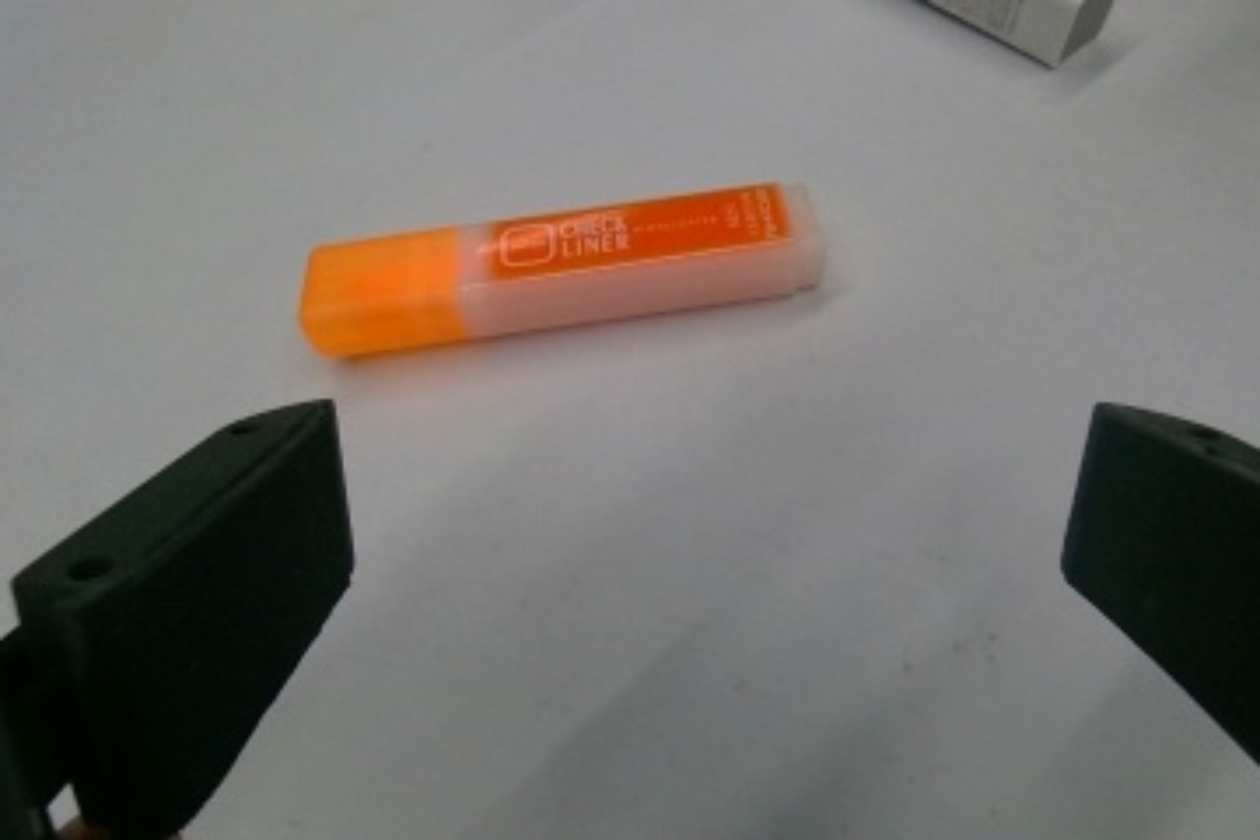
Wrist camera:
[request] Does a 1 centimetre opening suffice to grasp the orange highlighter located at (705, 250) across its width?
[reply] no
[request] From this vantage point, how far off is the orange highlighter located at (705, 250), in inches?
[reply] 7 inches
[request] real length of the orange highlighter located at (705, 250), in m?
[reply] 0.12 metres
